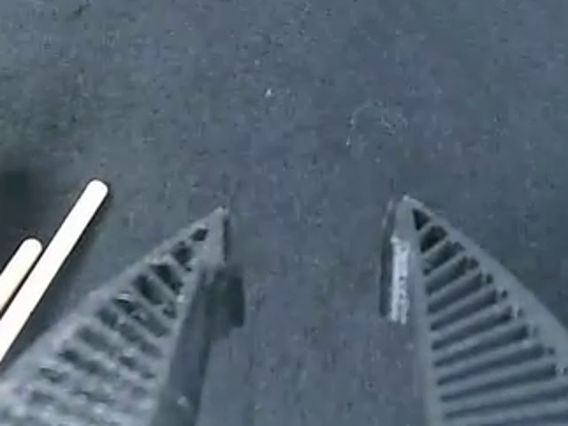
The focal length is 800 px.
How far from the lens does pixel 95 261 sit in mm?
225

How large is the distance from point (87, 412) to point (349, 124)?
151 millimetres

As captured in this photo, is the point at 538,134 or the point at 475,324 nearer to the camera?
the point at 475,324

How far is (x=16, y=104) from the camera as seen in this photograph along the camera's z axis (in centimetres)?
24.1

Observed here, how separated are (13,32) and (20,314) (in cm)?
9.0

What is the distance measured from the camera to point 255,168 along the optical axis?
23.0 cm

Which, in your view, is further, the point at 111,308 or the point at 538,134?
the point at 538,134

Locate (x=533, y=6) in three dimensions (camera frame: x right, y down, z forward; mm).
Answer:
(77, -63, 239)

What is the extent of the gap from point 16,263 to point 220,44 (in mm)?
87

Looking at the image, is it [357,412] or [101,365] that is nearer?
[101,365]

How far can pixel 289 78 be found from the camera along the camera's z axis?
0.238 meters

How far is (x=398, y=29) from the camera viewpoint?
0.788ft

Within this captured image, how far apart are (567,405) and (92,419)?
0.177 feet

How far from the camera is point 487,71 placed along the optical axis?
234mm

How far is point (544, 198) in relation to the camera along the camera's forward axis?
22.1 cm

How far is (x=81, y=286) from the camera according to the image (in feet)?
0.731

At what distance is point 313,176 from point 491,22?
74 mm

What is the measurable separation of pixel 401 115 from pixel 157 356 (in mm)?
145

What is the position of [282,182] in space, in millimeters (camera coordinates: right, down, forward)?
(-1, -9, 228)

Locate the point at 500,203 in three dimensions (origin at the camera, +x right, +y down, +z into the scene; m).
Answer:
(0.060, -0.003, 0.222)

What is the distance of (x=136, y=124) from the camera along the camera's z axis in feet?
0.777
